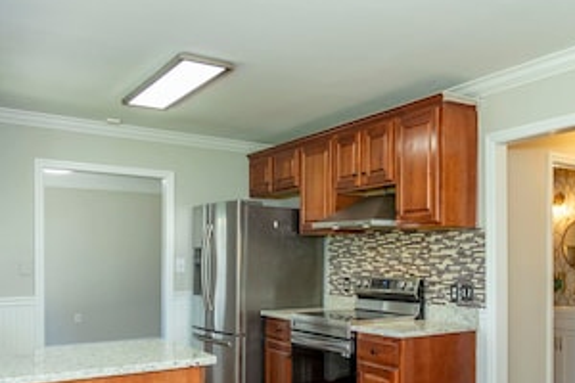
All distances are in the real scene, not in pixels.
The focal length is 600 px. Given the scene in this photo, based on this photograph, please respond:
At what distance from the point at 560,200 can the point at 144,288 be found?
16.6ft

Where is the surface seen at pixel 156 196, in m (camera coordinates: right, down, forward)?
(-1.56, 0.09, 7.98)

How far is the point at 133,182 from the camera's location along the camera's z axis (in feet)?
25.5

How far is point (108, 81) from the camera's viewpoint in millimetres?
4174

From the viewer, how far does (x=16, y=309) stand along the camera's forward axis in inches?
196

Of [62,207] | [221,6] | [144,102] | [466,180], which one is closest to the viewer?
[221,6]

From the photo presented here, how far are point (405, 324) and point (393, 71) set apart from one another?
1559mm

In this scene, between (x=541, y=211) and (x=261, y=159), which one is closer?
(x=541, y=211)

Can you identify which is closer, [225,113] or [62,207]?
[225,113]

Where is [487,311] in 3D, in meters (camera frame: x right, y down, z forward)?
(1.23, 0.74, 3.52)

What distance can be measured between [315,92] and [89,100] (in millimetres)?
1617

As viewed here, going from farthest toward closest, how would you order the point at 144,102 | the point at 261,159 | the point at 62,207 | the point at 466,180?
the point at 62,207 > the point at 261,159 > the point at 144,102 > the point at 466,180

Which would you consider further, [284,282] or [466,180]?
[284,282]

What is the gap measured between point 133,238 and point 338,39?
523cm

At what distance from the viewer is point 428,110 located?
12.0 feet

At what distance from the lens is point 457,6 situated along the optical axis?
268 cm

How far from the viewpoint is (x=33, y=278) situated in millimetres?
5047

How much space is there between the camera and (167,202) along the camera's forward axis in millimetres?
5607

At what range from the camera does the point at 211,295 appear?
5111mm

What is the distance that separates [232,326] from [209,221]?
0.90 m

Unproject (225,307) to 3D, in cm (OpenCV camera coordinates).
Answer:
(-48, 94, 497)

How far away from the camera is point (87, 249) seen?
752 centimetres

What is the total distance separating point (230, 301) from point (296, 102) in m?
1.67
